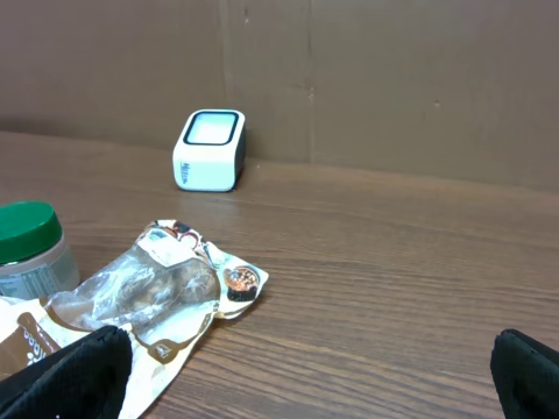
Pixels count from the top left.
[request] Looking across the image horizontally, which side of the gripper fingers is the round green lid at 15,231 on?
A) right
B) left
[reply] B
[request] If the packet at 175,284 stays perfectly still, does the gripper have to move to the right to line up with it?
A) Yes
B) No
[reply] B
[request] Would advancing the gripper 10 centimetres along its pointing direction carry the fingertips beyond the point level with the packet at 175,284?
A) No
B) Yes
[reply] A
